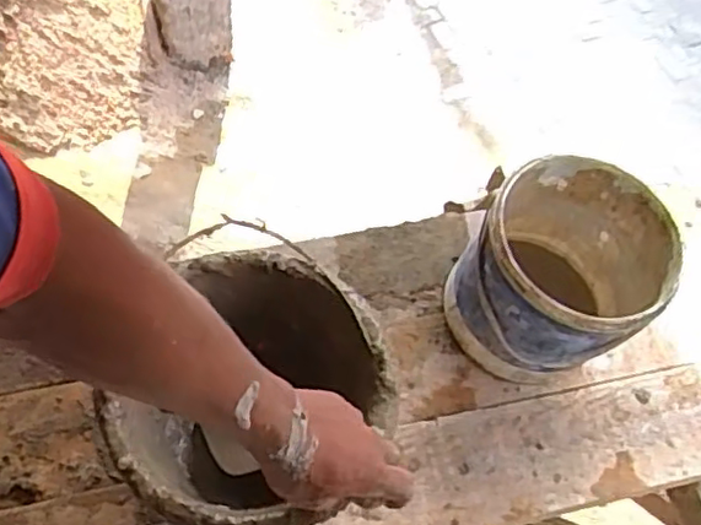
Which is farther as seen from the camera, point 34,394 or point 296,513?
point 34,394

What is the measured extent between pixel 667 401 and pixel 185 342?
655 millimetres

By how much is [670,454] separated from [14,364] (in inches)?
27.44

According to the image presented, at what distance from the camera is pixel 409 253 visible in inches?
35.04

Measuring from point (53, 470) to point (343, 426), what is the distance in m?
0.37

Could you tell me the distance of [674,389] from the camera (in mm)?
855

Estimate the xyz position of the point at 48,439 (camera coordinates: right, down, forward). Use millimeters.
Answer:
(-307, 181, 743)

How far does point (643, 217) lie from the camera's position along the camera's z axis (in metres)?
0.77

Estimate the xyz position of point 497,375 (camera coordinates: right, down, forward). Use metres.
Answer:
(0.160, 0.124, 0.840)

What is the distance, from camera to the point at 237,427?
1.436ft

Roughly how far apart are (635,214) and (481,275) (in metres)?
0.17

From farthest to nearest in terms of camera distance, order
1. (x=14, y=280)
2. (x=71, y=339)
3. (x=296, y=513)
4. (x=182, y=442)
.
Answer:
1. (x=182, y=442)
2. (x=296, y=513)
3. (x=71, y=339)
4. (x=14, y=280)

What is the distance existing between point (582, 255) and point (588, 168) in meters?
0.13

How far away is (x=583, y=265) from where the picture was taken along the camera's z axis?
2.918 ft

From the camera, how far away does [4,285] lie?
0.918 ft

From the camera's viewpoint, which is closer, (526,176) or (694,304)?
(526,176)

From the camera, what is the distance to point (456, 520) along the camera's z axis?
0.76 m

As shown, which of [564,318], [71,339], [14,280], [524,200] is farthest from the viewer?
[524,200]

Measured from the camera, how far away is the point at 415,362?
2.751ft

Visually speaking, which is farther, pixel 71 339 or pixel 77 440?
pixel 77 440

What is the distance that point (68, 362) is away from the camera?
0.34m

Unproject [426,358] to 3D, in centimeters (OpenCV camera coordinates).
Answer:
(8.3, 10.7, 84.2)

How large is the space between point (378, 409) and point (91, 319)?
0.36 meters
